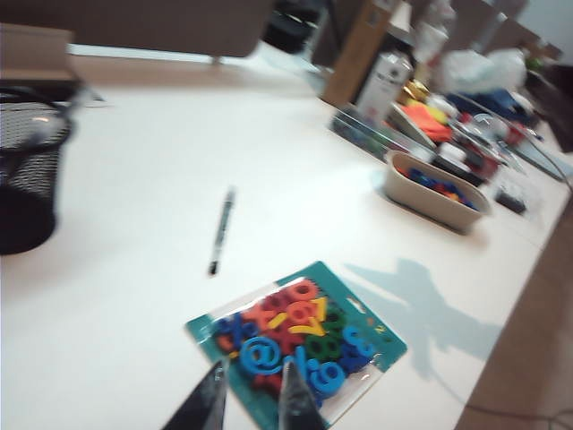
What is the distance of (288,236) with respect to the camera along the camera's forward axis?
18.60 inches

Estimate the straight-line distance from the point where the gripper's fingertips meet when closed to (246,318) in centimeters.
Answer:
25.0

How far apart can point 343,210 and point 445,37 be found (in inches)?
38.89

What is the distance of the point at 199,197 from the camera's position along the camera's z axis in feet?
1.53

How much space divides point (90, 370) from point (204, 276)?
0.410 ft

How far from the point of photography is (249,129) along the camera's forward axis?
0.66 m

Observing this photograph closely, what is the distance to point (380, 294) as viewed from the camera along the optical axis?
0.45 m

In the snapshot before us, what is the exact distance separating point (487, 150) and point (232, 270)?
91.6 centimetres

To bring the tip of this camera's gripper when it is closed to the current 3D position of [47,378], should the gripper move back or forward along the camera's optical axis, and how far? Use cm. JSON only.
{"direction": "forward", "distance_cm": 16.2}

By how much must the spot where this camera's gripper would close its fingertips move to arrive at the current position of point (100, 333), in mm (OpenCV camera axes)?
(-130, 47, 199)

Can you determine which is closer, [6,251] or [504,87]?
[6,251]

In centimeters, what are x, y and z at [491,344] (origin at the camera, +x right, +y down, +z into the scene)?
(22.1, 14.4, 45.7)

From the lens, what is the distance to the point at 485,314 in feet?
1.64

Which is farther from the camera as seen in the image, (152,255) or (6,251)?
(152,255)

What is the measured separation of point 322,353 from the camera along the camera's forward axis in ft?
1.11

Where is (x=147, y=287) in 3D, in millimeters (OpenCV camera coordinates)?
(-123, 60, 341)

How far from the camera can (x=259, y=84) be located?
856 mm

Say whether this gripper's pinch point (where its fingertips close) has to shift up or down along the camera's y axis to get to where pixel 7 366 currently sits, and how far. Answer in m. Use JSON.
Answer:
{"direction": "down", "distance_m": 0.056}

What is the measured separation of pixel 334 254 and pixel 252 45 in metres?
0.59

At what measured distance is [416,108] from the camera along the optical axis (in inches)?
40.76

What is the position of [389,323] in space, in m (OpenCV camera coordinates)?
(0.098, 0.111, 0.419)

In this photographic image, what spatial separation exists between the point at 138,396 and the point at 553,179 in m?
1.27

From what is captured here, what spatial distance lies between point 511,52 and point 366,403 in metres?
1.49

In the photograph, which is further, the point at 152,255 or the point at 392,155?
the point at 392,155

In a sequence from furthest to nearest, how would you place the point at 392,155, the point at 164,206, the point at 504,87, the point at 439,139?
the point at 504,87 > the point at 439,139 > the point at 392,155 > the point at 164,206

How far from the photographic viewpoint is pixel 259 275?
403 mm

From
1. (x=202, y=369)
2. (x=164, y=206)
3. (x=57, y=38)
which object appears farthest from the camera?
(x=57, y=38)
